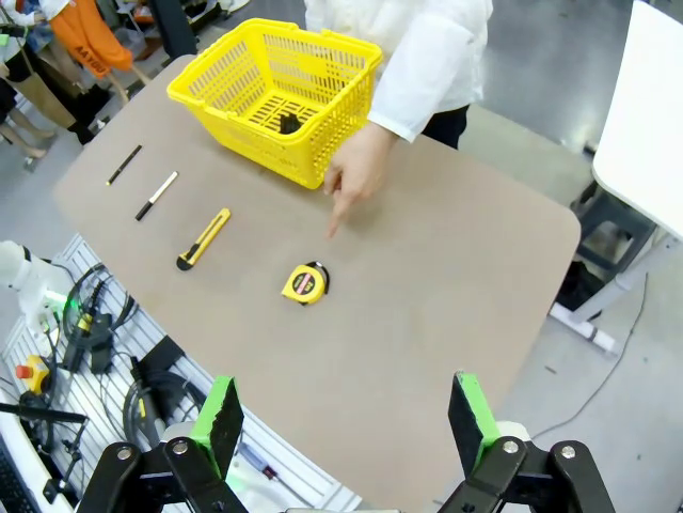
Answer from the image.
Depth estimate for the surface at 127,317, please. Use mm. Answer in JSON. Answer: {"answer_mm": 829}
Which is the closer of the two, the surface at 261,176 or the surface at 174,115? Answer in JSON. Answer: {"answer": "surface at 261,176"}
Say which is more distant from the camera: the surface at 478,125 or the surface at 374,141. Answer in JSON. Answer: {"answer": "surface at 478,125"}
